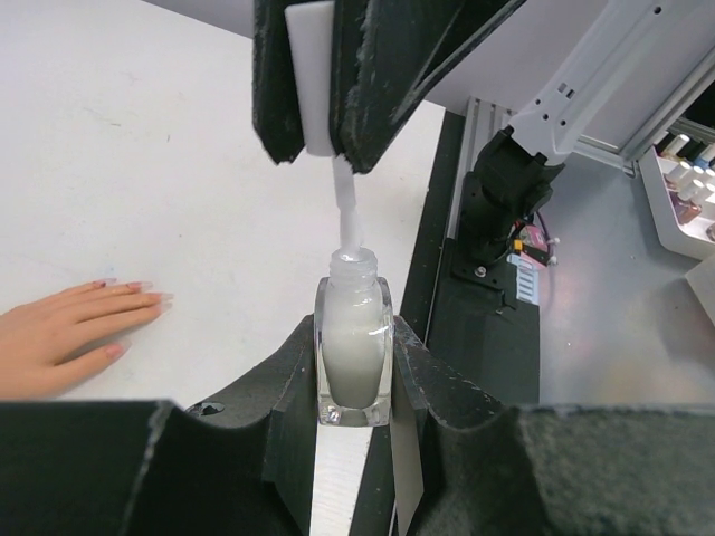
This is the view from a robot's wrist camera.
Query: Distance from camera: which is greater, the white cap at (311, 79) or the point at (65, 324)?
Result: The point at (65, 324), by depth.
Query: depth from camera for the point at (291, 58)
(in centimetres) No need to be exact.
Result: The camera is 10 cm from the point at (291, 58).
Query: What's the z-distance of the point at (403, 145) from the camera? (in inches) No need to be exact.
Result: Close to 26 in.
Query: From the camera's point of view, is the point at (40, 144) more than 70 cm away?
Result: No.
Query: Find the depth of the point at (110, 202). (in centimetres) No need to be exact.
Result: 49 cm or so.
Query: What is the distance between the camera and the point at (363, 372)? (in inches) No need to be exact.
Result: Somewhere near 5 in.
